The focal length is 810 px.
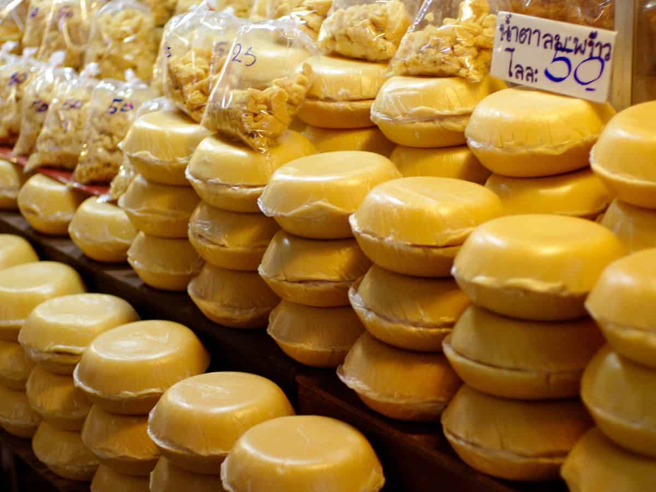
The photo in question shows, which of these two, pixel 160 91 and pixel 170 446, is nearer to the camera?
pixel 170 446

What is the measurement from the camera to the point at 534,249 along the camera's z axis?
46.6 inches

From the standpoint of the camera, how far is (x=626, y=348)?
1.08 metres

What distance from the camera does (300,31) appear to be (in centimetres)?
197

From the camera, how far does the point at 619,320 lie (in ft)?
3.50

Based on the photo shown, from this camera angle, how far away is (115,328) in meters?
2.06

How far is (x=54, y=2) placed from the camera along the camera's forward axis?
3.26 meters

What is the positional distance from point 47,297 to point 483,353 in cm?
152

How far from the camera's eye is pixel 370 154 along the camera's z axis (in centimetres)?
175

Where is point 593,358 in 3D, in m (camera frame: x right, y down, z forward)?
(0.39, 0.16, 1.19)

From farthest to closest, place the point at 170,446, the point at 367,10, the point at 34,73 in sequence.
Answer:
1. the point at 34,73
2. the point at 367,10
3. the point at 170,446

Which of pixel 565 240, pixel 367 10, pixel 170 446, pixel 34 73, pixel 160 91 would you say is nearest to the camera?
pixel 565 240

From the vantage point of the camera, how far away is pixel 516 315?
4.09 feet

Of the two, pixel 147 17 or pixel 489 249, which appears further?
pixel 147 17

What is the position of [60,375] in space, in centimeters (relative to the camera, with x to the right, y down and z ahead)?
(-72, 35, 219)

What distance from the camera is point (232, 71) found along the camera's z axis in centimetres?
190

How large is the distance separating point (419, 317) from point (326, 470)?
0.31 m

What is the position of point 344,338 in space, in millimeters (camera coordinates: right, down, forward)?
(35, 194, 1710)

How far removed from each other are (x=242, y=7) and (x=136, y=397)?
4.12ft

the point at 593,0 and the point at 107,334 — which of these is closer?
the point at 593,0

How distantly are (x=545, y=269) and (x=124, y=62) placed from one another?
2109 mm

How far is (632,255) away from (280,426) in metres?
0.72

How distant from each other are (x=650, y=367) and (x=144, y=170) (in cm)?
145
